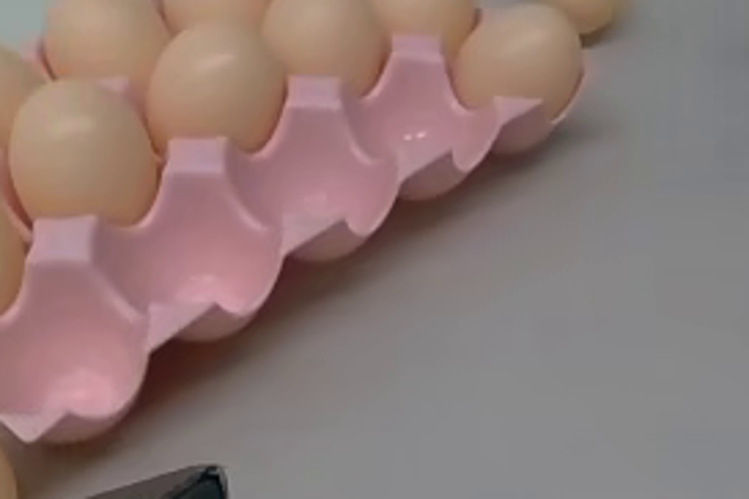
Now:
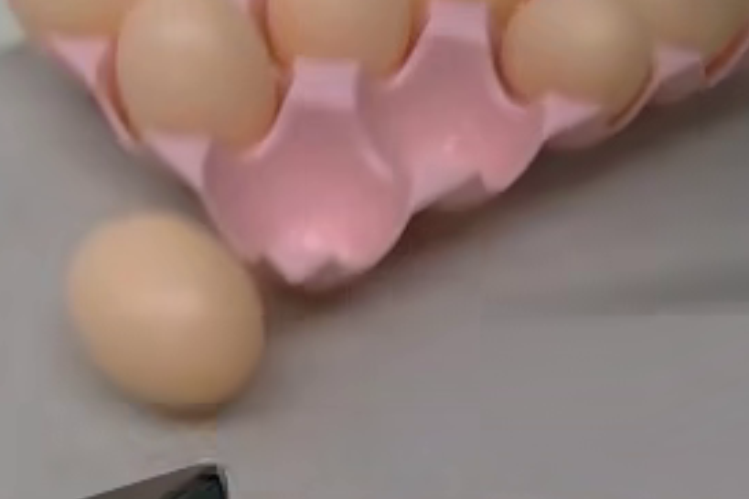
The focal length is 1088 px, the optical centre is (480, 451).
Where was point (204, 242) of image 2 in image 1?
out of view
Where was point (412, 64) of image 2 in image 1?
[157, 205]
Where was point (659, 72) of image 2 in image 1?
[404, 171]
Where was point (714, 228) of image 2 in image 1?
[496, 306]
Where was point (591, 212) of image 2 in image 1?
[373, 310]
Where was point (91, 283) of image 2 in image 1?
out of view
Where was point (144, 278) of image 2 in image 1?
out of view
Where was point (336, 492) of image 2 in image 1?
out of view
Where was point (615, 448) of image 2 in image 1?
out of view
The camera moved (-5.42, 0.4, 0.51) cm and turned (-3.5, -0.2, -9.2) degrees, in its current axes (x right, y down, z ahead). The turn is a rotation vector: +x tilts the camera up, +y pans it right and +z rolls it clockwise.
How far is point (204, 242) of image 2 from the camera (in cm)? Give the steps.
Same point in image 1: out of view, so can't triangulate
Depth by eye ≈ 23.4 cm
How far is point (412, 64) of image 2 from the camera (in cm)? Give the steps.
Same point in image 1: (157, 205)
Lens distortion: small
Without the rotation = (157, 205) rotated by (3.5, 0.2, 9.2) degrees = (205, 85)
Shift in x = 205 - 412 = -207 px
Pixels from centre = 205 - 480 = -275 px
Depth = (focal length * move right - pixels from centre * move ahead) / shift = (1088 * (-5.42) - (-275) * 0.51) / (-207) = (-5896.96 - (-140.25)) / (-207) = -5756.71 / (-207) = 27.8 cm
